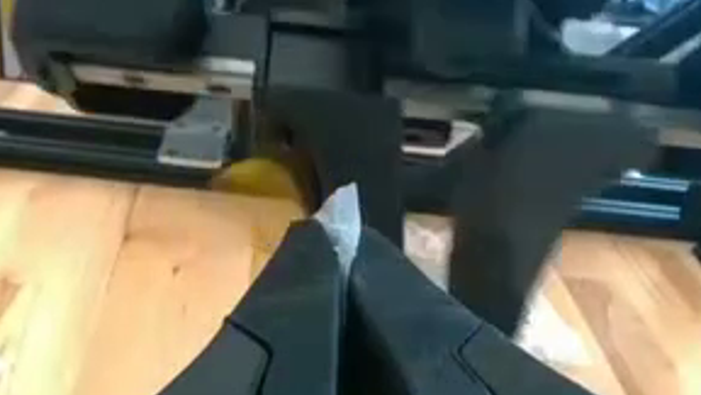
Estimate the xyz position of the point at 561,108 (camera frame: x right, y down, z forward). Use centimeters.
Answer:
(4.3, -1.9, 16.9)

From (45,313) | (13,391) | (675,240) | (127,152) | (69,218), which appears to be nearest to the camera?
(13,391)

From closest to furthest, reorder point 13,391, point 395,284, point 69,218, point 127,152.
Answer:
point 395,284
point 13,391
point 69,218
point 127,152

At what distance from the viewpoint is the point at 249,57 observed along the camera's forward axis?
0.583 feet

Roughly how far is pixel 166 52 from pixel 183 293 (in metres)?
0.355

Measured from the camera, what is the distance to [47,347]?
43.1 cm

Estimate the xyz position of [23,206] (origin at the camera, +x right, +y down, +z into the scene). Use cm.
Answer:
(-23.9, 0.7, 55.5)

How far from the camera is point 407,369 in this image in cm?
6.9

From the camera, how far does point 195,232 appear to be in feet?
1.843

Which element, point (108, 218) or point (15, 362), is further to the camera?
point (108, 218)

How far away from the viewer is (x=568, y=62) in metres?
0.178

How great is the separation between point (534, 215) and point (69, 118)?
57.0 centimetres

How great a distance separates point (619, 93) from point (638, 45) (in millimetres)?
458

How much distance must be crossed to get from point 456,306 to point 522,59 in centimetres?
10.7

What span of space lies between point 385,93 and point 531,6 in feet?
0.121

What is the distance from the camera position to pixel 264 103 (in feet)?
0.548

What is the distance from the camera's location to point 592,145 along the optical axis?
17.0 centimetres

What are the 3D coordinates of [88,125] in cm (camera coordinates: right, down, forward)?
(-22.4, -6.1, 65.0)

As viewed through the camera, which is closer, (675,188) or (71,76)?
(71,76)

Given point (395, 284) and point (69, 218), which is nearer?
point (395, 284)

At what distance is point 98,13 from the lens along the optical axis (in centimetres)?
15.7

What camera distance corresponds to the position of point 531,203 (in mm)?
173

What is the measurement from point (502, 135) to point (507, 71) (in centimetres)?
1.4
